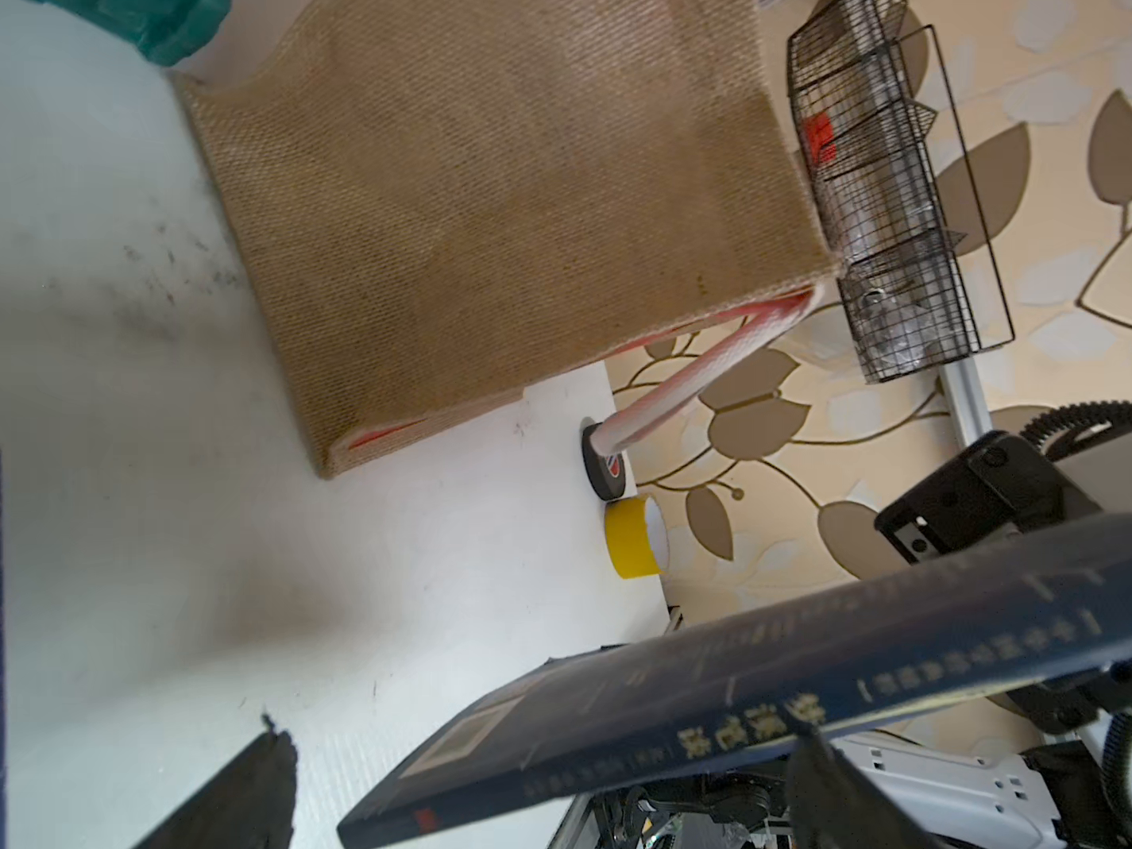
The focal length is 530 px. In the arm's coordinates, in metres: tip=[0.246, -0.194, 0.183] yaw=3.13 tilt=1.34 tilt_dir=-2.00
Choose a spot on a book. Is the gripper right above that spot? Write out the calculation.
Book: pixel (773, 687)
Going straight down, the gripper lands at: (69, 808)
Error right in the picture ≈ 0.015 m
Error up in the picture ≈ 0.010 m
Picture right, in the arm's axes = (cos(yaw), sin(yaw)) = (cos(3.13), sin(3.13)) = (-1.000, 0.012)
Picture up, in the arm's axes = (-sin(yaw), cos(yaw)) = (-0.012, -1.000)
Move = error right × picture right + error up × picture up = 0.015 × (-1.000, 0.012) + 0.010 × (-0.012, -1.000) = (-0.015, -0.010) m
New position = tip + move = (0.246, -0.194) + (-0.015, -0.010) = (0.231, -0.204) m
Distance to move = √((-0.015)² + (-0.010)²) = 0.018 m
Lined up (within 0.02 m)? 0.018 < 0.02, so yes
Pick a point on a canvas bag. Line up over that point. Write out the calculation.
Canvas bag: pixel (509, 233)
Going straight down, the gripper lands at: (69, 808)
Error right in the picture ≈ 0.020 m
Error up in the picture ≈ 0.205 m
Picture right, in the arm's axes = (cos(yaw), sin(yaw)) = (cos(3.13), sin(3.13)) = (-1.000, 0.012)
Picture up, in the arm's axes = (-sin(yaw), cos(yaw)) = (-0.012, -1.000)
Move = error right × picture right + error up × picture up = 0.020 × (-1.000, 0.012) + 0.205 × (-0.012, -1.000) = (-0.022, -0.205) m
New position = tip + move = (0.246, -0.194) + (-0.022, -0.205) = (0.224, -0.399) m
Distance to move = √((-0.022)² + (-0.205)²) = 0.206 m
Lined up before the move (within 0.02 m)? 0.206 ≥ 0.02, so no
